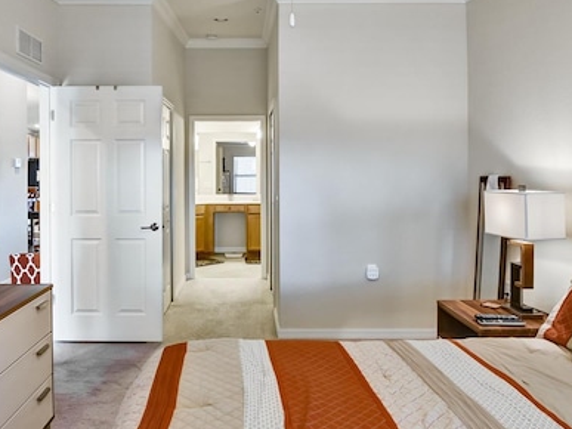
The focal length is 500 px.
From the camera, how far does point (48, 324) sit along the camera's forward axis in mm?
2373

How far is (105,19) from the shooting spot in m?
4.03

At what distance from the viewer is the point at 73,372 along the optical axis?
3252 mm

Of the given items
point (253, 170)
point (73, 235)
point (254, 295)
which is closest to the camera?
point (73, 235)

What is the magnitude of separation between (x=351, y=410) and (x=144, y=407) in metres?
0.63

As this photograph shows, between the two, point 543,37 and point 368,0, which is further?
point 368,0

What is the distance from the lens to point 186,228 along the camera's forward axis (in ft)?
20.3

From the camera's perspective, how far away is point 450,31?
13.5 ft

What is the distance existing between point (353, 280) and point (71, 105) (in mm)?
2651

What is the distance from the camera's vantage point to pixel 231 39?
5.58 m

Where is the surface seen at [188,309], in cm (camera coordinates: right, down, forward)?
(-102, 100, 504)

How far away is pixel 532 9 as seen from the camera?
3.32 meters

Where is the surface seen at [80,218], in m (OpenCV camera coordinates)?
(-1.65, 0.03, 3.87)

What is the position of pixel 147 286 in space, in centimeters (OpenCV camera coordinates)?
(-113, 58, 391)

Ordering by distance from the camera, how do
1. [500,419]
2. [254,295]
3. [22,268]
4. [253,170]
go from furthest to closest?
[253,170]
[254,295]
[22,268]
[500,419]

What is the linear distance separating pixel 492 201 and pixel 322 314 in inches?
65.8

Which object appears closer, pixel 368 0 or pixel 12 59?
pixel 12 59

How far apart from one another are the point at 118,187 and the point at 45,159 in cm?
61

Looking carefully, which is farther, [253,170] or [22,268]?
[253,170]

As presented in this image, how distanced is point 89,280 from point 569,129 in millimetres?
3449

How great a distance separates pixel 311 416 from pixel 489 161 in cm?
291

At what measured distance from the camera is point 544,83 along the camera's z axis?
3149 mm

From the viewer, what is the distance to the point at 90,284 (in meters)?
3.87
